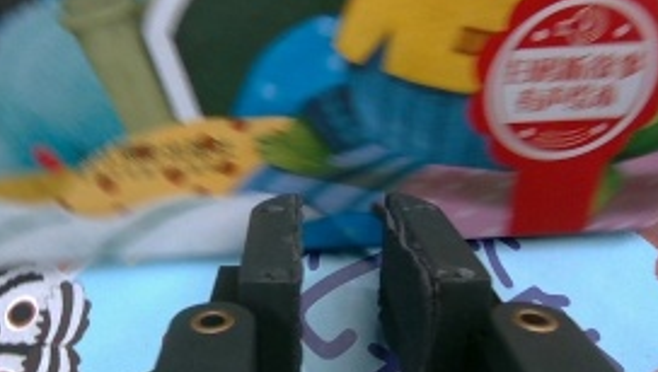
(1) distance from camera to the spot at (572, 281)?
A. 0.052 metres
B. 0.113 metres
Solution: B
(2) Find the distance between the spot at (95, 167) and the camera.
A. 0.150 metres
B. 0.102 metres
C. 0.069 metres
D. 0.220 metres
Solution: B
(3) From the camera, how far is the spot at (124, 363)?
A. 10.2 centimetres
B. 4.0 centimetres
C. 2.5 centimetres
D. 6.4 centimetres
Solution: A
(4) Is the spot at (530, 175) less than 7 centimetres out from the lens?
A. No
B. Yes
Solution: A
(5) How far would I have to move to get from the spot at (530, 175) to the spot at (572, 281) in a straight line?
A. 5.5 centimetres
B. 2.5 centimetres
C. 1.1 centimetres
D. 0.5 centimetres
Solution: B
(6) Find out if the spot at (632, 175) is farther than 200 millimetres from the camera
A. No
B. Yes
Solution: A
